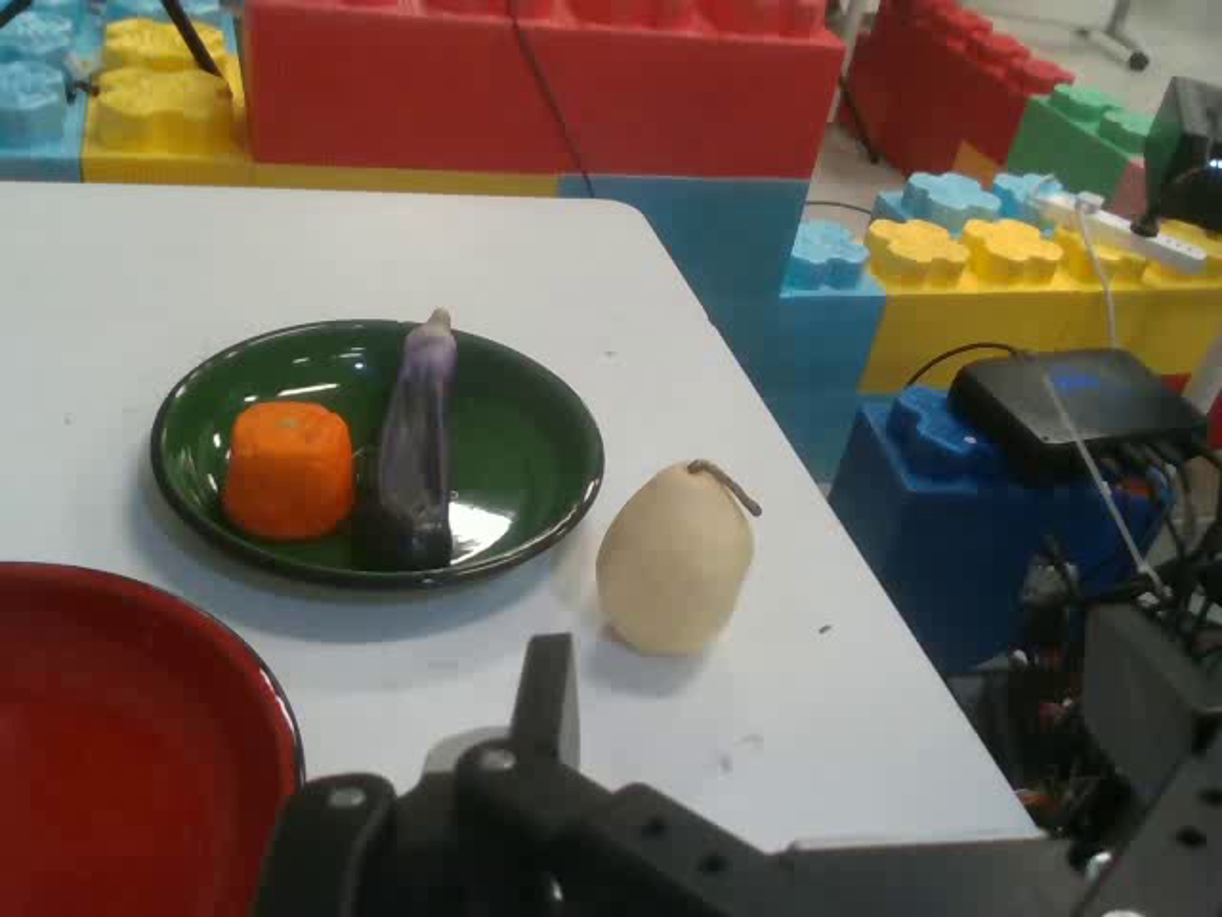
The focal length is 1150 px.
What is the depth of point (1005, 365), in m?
1.193
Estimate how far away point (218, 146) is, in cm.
112.5
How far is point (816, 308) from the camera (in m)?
1.433
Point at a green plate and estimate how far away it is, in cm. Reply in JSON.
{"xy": [524, 434], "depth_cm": 65.3}
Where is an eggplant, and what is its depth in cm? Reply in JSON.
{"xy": [401, 520], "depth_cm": 53.7}
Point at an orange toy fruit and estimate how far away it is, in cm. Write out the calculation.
Location: (291, 488)
Endpoints: (288, 402), (288, 539)
Apparent size = 539 - 402 = 137 px
True size: about 6.8 cm
Depth = focal length * true size / apparent size = 1150 * 6.8 / 137 = 57.1 cm
